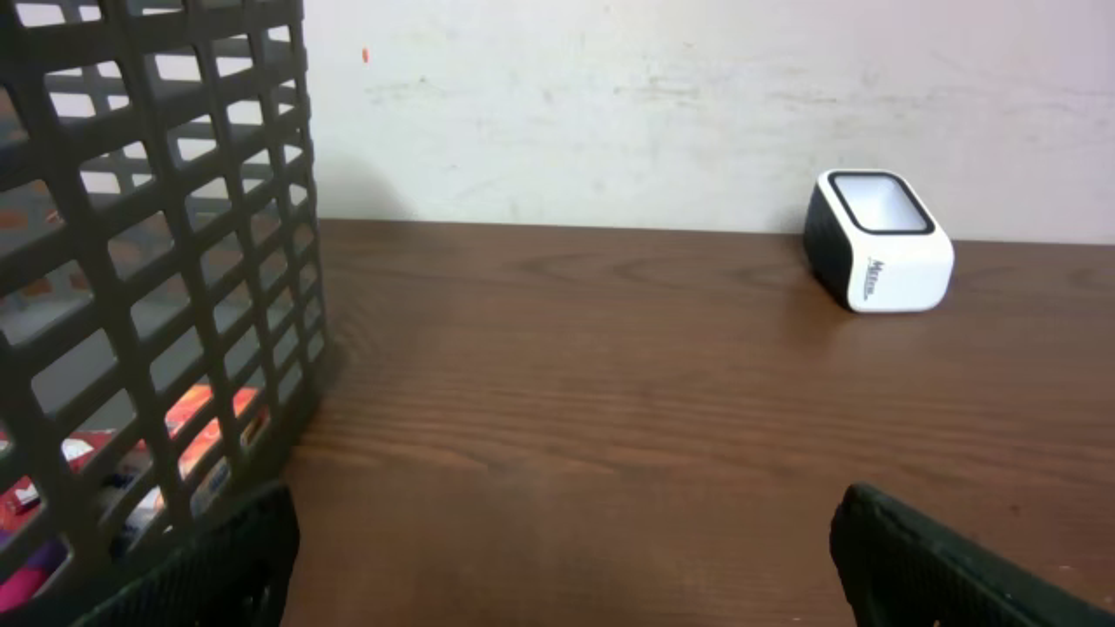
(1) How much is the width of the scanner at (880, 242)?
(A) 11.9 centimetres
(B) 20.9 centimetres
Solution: A
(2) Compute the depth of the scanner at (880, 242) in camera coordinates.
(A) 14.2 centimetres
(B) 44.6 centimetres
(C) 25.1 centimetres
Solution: B
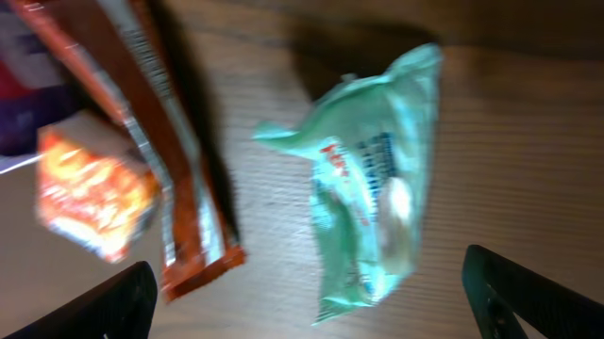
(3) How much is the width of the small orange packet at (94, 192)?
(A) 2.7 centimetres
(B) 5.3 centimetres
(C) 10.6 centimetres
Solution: B
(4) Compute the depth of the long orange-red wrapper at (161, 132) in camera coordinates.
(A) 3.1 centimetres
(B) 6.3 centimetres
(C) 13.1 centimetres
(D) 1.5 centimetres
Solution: C
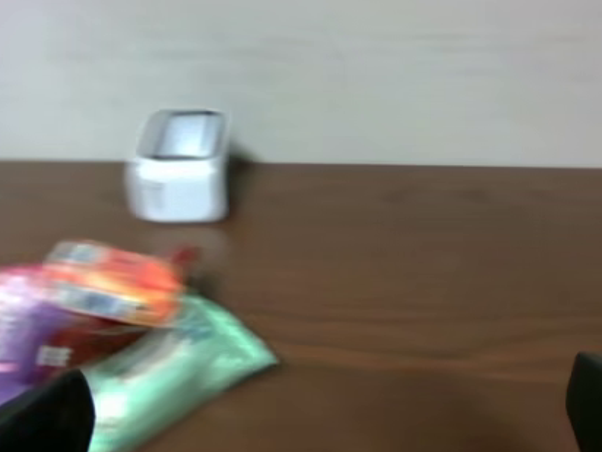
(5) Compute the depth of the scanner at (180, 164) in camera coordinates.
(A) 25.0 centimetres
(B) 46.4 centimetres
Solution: B
